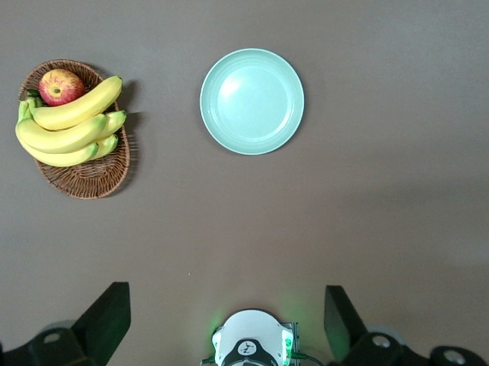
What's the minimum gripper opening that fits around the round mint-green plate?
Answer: 19.6 cm
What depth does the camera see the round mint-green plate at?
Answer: 64.8 cm
